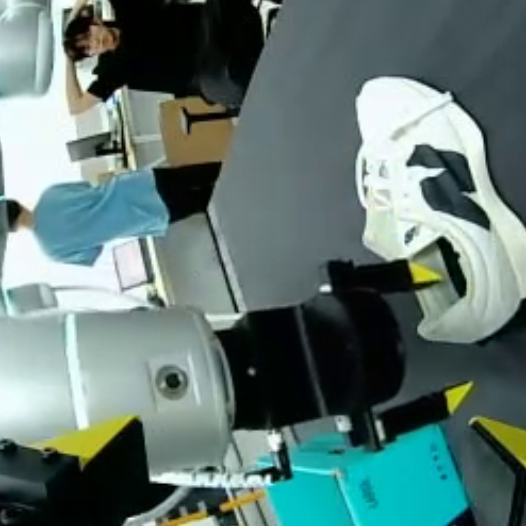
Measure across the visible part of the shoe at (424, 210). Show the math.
Physical size ~ 13.0 cm
Opposite edges: (364, 239), (489, 179)
Size in pixels = sqrt((489 - 364)**2 + (239 - 179)**2) = 139 px
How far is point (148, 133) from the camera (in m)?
3.537
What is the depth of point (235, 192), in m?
1.041
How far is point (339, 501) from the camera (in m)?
0.827
